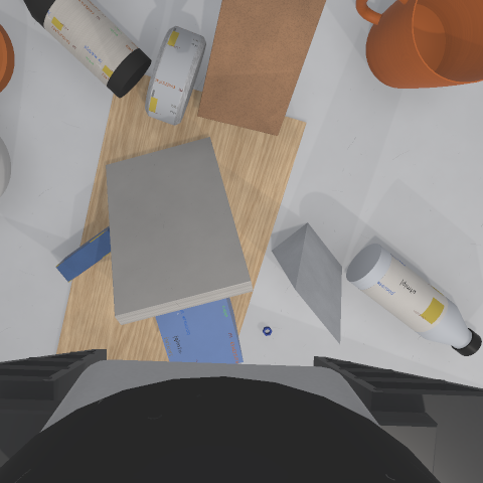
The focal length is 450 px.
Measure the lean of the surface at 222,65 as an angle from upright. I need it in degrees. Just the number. 61
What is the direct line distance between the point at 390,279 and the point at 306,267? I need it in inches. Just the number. 4.1
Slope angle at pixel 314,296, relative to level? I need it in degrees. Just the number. 69
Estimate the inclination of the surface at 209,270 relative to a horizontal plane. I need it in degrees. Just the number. 51
